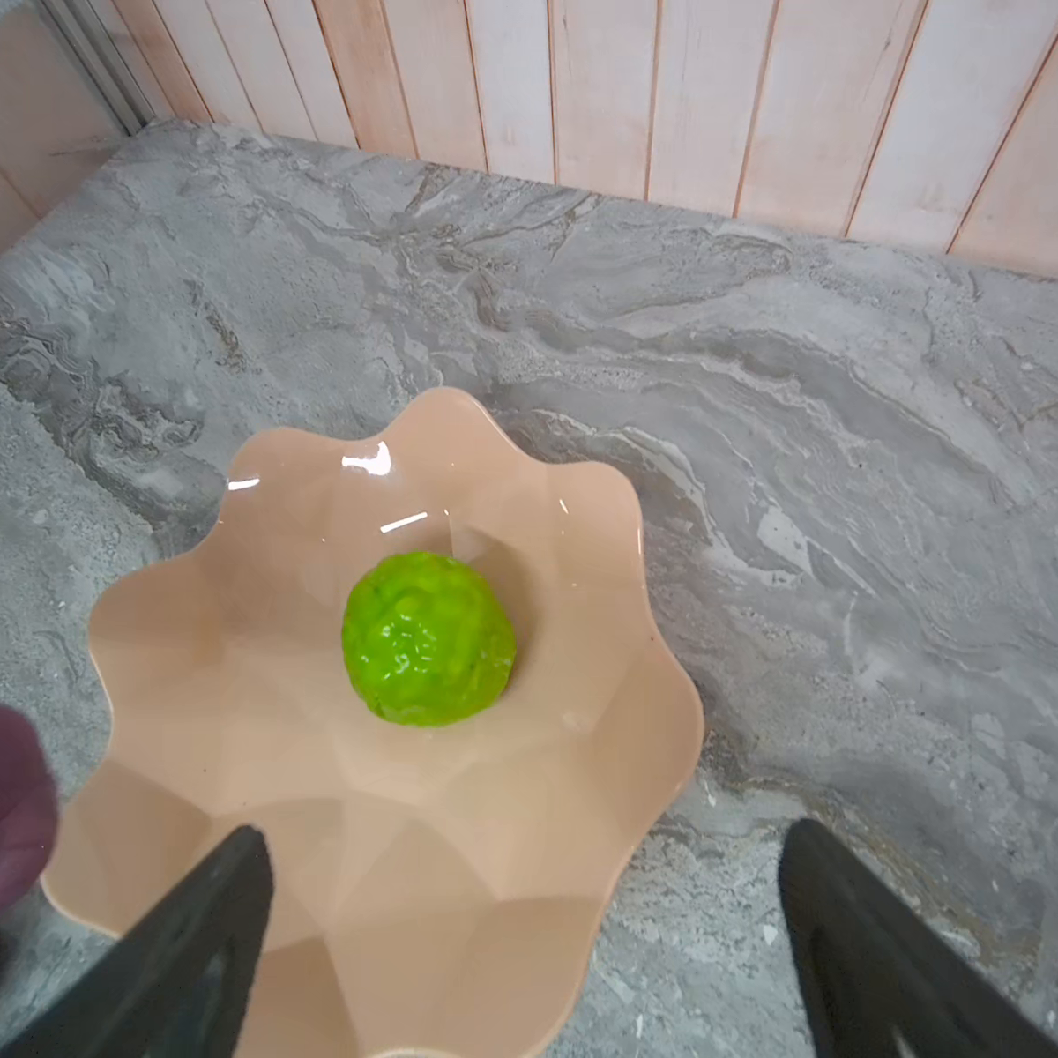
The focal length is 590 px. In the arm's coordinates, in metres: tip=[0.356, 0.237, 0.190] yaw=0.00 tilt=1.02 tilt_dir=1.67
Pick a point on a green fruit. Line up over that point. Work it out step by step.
Green fruit: at (427, 629)
Going straight down, the gripper lands at: (571, 880)
Offset right in the picture ≈ -0.049 m
Offset up in the picture ≈ 0.078 m
Picture right, in the arm's axes = (cos(yaw), sin(yaw)) = (cos(0.00), sin(0.00)) = (1.000, 0.000)
Picture up, in the arm's axes = (-sin(yaw), cos(yaw)) = (0.000, 1.000)
Move = offset right × picture right + offset up × picture up = -0.049 × (1.000, 0.000) + 0.078 × (0.000, 1.000) = (-0.049, 0.078) m
Goal = tip + move = (0.356, 0.237) + (-0.049, 0.078) = (0.307, 0.315) m
Length of the move = √((-0.049)² + 0.078²) = 0.092 m
Already lined up (within 0.02 m)? 0.092 ≥ 0.02, so no
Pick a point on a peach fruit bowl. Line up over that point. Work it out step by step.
Peach fruit bowl: at (450, 843)
Going straight down, the gripper lands at: (571, 880)
Offset right in the picture ≈ -0.052 m
Offset up in the picture ≈ 0.014 m
Picture right, in the arm's axes = (cos(yaw), sin(yaw)) = (cos(0.00), sin(0.00)) = (1.000, 0.000)
Picture up, in the arm's axes = (-sin(yaw), cos(yaw)) = (0.000, 1.000)
Move = offset right × picture right + offset up × picture up = -0.052 × (1.000, 0.000) + 0.014 × (0.000, 1.000) = (-0.052, 0.014) m
Goal = tip + move = (0.356, 0.237) + (-0.052, 0.014) = (0.304, 0.251) m
Length of the move = √((-0.052)² + 0.014²) = 0.054 m
Already lined up (within 0.02 m)? 0.054 ≥ 0.02, so no
